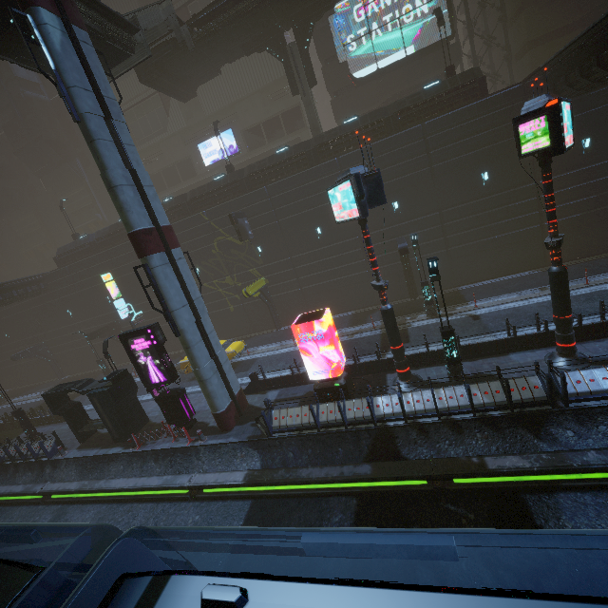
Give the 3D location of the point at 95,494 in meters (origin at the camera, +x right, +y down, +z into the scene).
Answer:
(-10.45, 9.55, 15.23)

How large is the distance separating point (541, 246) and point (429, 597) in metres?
25.4

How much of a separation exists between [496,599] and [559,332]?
12.7 metres

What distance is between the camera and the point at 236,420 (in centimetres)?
1541

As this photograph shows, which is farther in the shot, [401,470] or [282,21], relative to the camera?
[282,21]

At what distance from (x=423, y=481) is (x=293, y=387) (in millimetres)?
8462

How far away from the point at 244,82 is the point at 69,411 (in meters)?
37.9

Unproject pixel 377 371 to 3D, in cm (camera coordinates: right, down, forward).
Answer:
(380, 351, 1569)

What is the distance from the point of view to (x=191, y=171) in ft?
135

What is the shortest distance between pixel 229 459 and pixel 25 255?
5971 centimetres

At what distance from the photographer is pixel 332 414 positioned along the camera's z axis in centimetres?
1302

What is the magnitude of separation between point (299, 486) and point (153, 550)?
5899mm

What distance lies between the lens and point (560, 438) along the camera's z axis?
32.5 feet

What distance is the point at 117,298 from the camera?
3212 centimetres

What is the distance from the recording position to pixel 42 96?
136ft

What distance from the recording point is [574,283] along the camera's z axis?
709 inches

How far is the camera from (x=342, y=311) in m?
26.6

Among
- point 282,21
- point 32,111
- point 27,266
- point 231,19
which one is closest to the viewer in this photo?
point 231,19

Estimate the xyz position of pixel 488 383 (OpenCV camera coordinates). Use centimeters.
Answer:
(687, 295, 1130)

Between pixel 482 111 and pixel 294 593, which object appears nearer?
pixel 294 593

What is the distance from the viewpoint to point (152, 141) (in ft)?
135

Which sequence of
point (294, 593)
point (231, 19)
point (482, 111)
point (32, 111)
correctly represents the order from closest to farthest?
1. point (294, 593)
2. point (482, 111)
3. point (231, 19)
4. point (32, 111)

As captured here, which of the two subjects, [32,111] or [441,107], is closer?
[441,107]
